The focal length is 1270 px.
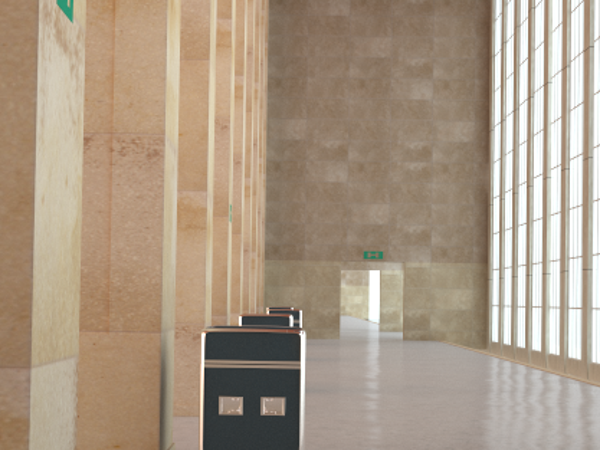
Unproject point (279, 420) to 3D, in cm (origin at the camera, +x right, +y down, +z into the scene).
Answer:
(-20, 196, 1267)

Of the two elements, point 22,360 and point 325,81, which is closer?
point 22,360

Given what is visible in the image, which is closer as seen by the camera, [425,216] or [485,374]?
[485,374]

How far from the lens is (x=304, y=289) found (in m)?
60.5

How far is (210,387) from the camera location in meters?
12.7

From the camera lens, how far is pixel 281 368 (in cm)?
1270

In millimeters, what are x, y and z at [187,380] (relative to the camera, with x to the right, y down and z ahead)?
(-1745, 2415, 19682)

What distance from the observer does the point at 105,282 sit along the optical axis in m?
13.2

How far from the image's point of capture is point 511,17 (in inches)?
2207

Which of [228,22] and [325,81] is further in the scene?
[325,81]

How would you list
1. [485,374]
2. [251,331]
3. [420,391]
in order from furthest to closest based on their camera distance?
[485,374] > [420,391] > [251,331]

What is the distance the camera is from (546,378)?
31.2 metres

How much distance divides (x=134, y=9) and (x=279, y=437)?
469cm

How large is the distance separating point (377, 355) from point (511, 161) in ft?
52.4

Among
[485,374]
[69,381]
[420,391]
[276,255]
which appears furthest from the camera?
[276,255]

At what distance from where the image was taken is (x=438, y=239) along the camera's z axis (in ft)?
199

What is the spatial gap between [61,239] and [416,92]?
179 ft

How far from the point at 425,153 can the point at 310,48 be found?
7.45m

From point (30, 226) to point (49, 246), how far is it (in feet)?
1.43

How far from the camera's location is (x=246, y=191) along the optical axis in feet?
130

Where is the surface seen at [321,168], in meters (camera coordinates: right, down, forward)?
(1.02, -2.66, 60.84)

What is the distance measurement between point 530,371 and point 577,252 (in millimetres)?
8809

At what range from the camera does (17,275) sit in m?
6.60
